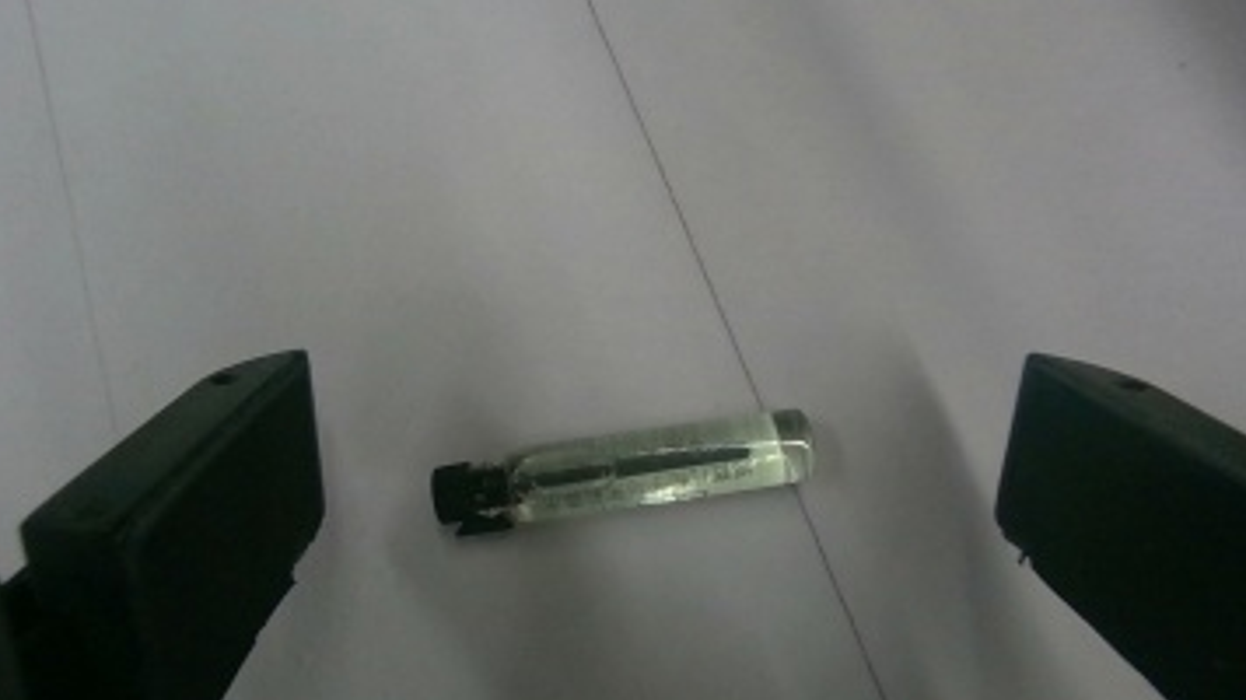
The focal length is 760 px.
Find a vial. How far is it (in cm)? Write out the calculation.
Position in the image: (694, 460)
Opposite edges: (437, 501), (810, 441)
Apparent size = sqrt((810 - 437)^2 + (501 - 441)^2) = 378 px
Physical size ≈ 5.2 cm
Distance from the camera = focal length * physical size / apparent size = 760 * 5.2 / 378 = 10.5 cm
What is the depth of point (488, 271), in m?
0.12
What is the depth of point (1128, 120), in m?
0.12
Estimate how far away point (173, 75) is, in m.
0.13
